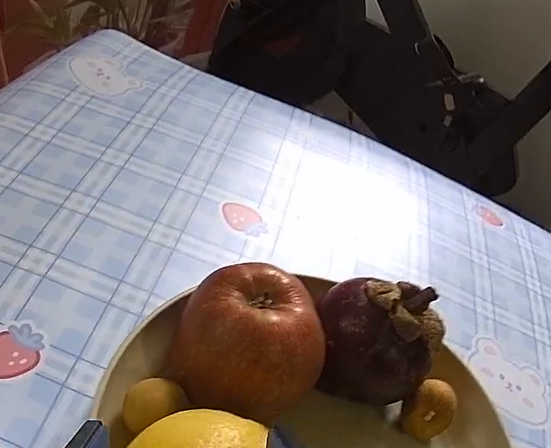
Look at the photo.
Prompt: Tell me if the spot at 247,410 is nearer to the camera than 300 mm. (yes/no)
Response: Yes.

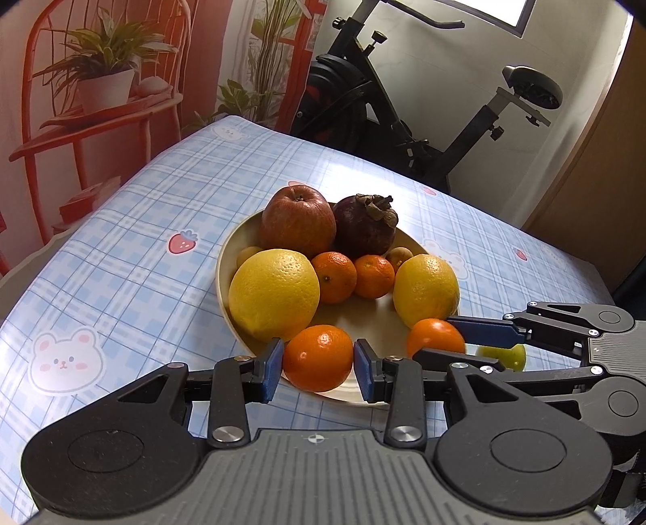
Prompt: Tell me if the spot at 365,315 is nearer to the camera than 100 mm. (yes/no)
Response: No.

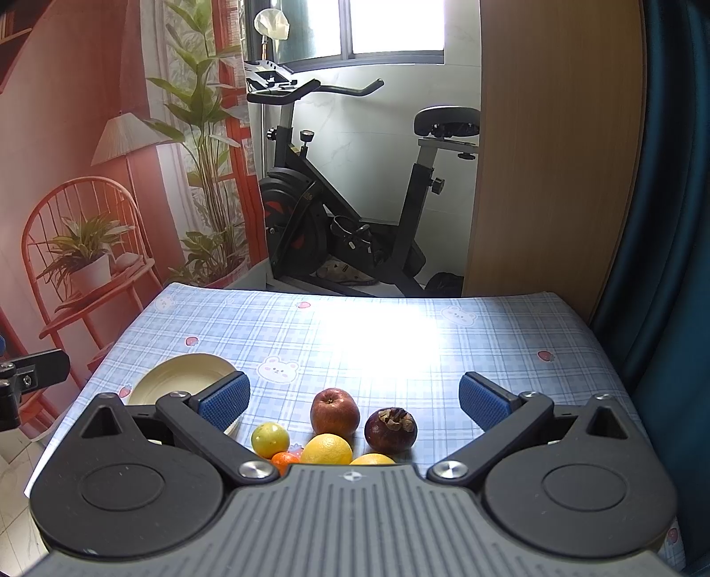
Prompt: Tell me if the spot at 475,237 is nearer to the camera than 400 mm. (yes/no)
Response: No.

